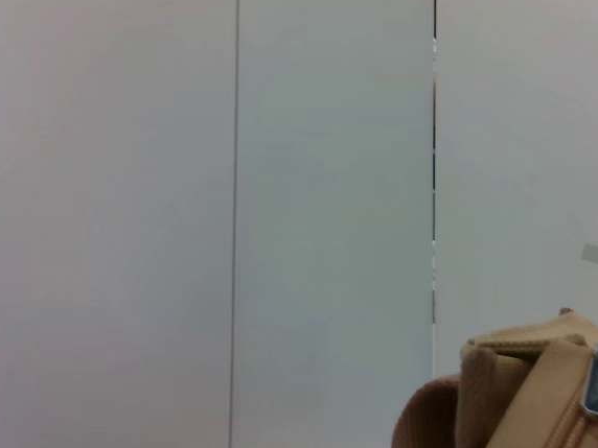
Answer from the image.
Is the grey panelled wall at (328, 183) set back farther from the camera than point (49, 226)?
Yes.

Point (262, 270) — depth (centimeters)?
56.2 centimeters or so.

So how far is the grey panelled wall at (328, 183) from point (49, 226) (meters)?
About 0.314 meters, straight-line.

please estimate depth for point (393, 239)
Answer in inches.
Point (393, 239) sits about 30.4 inches away.

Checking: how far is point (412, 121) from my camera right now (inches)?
About 32.3 inches from the camera.

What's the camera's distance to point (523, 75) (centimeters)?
I'd say 81.5 centimeters.

